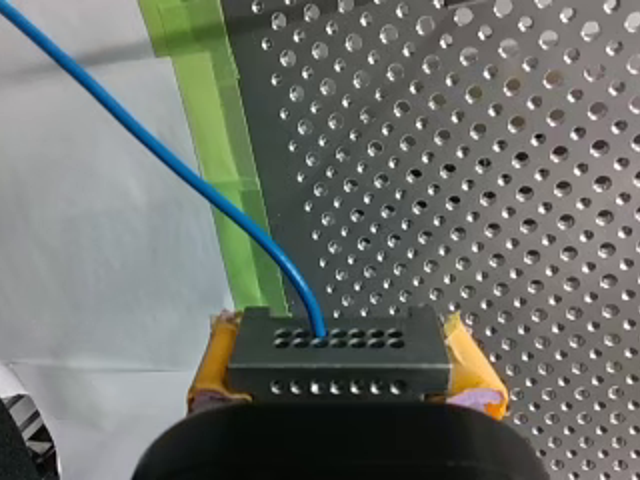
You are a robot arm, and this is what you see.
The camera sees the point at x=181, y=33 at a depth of 365 mm.
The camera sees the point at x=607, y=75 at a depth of 309 mm.
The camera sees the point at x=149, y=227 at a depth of 441 mm.
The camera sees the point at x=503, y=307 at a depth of 378 mm.
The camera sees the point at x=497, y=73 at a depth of 325 mm.
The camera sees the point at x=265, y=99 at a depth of 366 mm.
